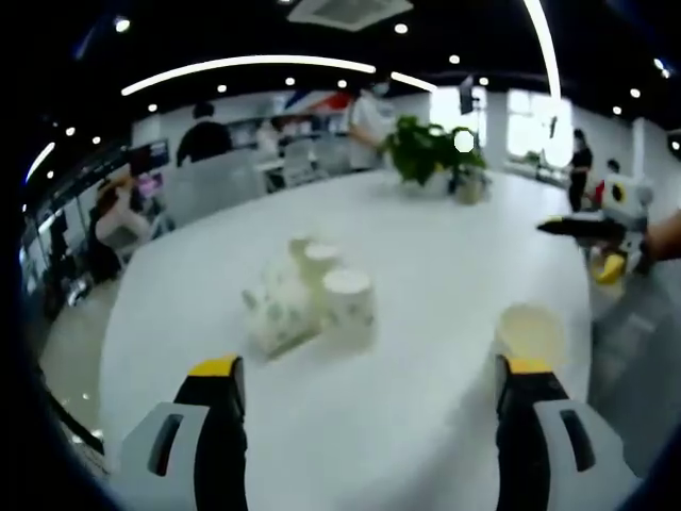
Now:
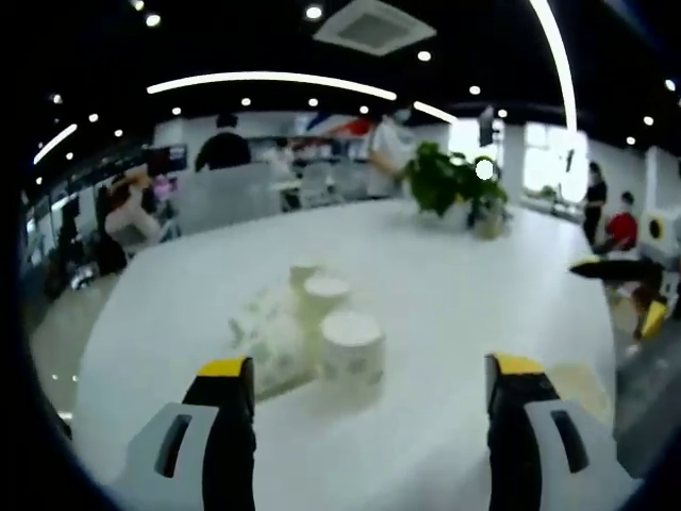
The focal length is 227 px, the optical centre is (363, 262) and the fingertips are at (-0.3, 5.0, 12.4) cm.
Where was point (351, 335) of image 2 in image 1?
[348, 286]
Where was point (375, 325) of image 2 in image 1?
[365, 277]
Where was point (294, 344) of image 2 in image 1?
[301, 302]
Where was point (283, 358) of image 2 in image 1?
[293, 314]
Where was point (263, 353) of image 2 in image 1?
[276, 313]
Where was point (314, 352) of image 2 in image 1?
[318, 308]
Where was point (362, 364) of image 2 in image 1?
[358, 307]
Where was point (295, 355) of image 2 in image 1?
[302, 311]
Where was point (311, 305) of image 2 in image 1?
[310, 268]
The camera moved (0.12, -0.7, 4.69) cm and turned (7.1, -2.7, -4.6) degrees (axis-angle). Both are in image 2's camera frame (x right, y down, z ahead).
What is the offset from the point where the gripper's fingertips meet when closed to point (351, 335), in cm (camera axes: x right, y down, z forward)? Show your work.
In image 1: (348, 286)
Lens distortion: too large to triangulate
Estimated depth ≈ 16.7 cm
Right of the camera ≈ -0.9 cm
Down from the camera ≈ 5.6 cm
Offset = (right, down, depth) − fingertips = (-0.9, 5.6, 16.7) − (-0.3, 5.0, 12.4) = (-0.6, 0.6, 4.3) cm
Would the fingertips close on that exact spot? no
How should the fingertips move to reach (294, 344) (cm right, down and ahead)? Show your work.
In image 1: (301, 302)
Lens distortion: too large to triangulate
Estimated depth ≈ 19.5 cm
Right of the camera ≈ -6.5 cm
Down from the camera ≈ 7.7 cm
Offset = (right, down, depth) − fingertips = (-6.5, 7.7, 19.5) − (-0.3, 5.0, 12.4) = (-6.2, 2.7, 7.1) cm
Would the fingertips close on that exact spot? no
